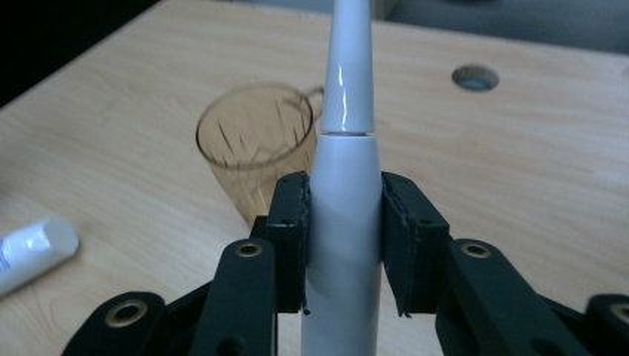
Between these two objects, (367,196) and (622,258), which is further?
(622,258)

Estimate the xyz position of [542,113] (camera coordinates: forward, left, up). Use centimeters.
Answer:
(31.4, -22.4, 6.3)

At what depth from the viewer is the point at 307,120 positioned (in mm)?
212

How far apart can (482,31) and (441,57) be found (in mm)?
1175

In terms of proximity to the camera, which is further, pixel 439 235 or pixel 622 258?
pixel 622 258

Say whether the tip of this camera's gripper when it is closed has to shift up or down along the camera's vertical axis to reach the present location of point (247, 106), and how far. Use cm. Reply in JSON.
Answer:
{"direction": "up", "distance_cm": 5.8}

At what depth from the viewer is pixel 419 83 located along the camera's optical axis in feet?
1.189

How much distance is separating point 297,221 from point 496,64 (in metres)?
0.389

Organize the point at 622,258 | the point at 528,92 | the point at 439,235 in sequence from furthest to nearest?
the point at 528,92, the point at 622,258, the point at 439,235

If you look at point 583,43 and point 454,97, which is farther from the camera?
point 583,43

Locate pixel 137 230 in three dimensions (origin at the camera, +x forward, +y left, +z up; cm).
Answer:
(28.7, 15.8, -4.7)

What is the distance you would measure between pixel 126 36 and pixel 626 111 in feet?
2.160

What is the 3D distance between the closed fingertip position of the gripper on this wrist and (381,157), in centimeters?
20.1

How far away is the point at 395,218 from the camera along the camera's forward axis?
0.082m

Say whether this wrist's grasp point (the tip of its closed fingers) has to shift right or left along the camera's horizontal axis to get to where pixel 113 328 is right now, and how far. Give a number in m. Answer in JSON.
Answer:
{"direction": "left", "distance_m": 0.042}

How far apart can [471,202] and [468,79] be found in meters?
0.165

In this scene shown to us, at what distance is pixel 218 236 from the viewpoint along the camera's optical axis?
27.4 centimetres

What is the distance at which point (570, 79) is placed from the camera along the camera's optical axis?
33.8 cm

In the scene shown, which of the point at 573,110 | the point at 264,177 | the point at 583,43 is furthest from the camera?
the point at 583,43

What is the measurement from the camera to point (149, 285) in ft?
0.833

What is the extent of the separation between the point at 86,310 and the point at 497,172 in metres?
0.353

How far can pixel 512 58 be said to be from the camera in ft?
1.216

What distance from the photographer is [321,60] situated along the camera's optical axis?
412 millimetres

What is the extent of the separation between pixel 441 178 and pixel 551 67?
0.678ft

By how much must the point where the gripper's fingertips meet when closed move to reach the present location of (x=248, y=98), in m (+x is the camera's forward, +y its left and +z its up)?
(0.118, 0.056, 0.063)

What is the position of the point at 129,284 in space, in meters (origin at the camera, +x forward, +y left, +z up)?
(0.257, 0.148, -0.085)

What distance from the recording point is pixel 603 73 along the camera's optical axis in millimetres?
339
